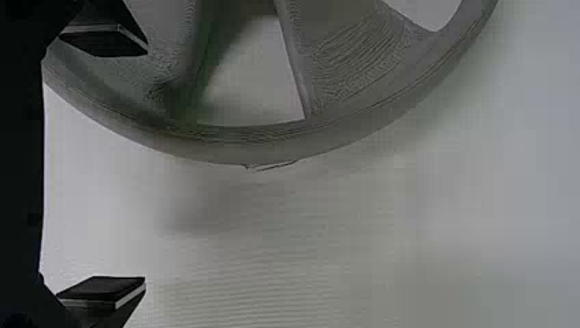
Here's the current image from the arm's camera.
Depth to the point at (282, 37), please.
19.2 cm
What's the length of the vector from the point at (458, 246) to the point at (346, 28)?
14.5 cm
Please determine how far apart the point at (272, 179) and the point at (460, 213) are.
11.5 cm
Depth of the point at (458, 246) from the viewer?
17.4 cm
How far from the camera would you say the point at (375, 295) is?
17.0 cm
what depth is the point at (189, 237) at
17.5 cm
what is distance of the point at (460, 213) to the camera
17.7 cm
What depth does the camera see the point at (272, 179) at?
18.1 cm
